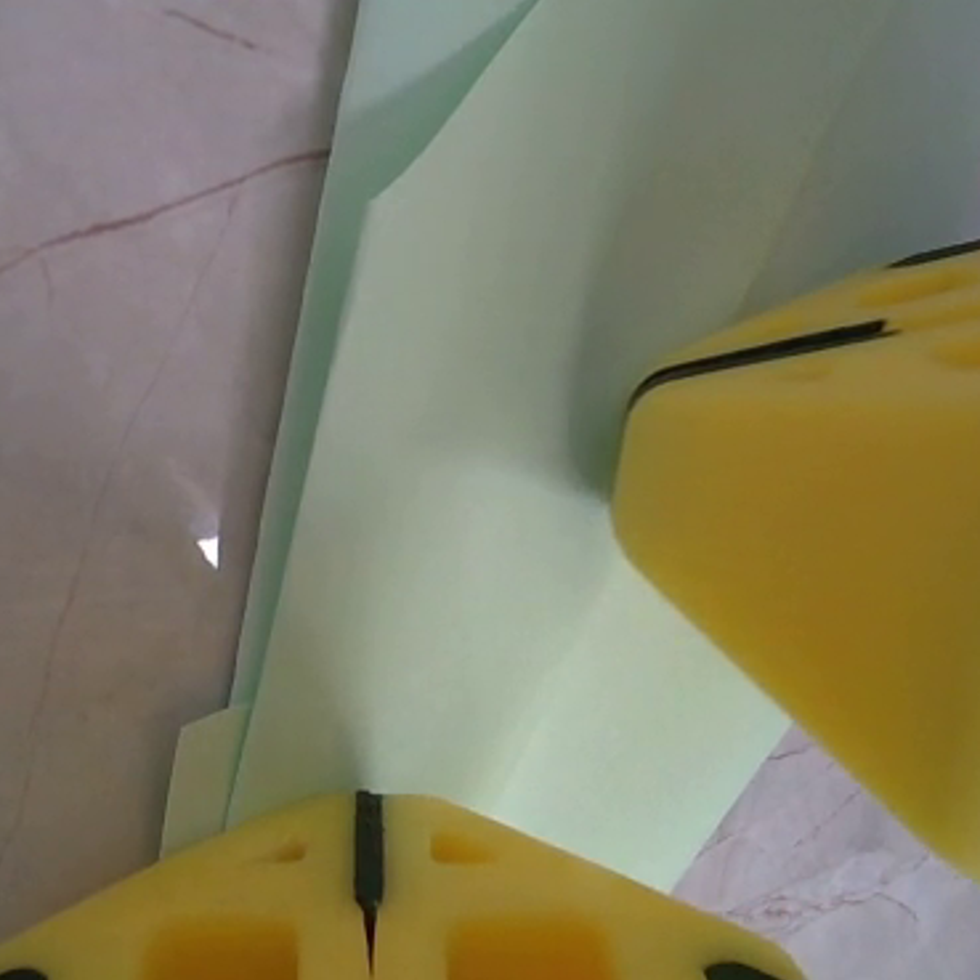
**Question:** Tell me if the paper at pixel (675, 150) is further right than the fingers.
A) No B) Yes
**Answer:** B

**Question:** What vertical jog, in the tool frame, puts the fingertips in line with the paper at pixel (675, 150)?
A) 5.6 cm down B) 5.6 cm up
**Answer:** B

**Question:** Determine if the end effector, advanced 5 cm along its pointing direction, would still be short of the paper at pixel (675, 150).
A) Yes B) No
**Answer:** B

